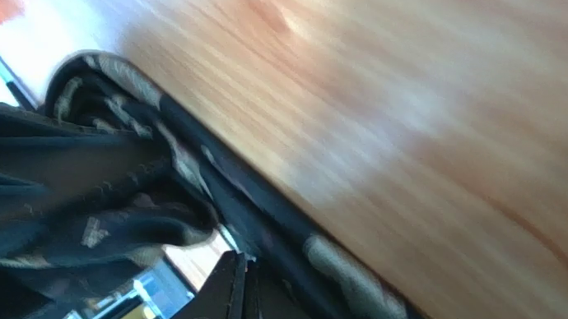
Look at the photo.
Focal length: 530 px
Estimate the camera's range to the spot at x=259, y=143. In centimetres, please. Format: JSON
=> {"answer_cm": 11}
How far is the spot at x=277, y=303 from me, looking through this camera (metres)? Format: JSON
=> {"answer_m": 0.10}
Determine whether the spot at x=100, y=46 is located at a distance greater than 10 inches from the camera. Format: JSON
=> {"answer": false}
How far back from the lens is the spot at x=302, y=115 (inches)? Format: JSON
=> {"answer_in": 4}
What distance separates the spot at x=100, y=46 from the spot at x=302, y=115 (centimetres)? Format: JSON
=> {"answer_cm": 11}
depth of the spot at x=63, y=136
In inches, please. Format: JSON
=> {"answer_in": 6}
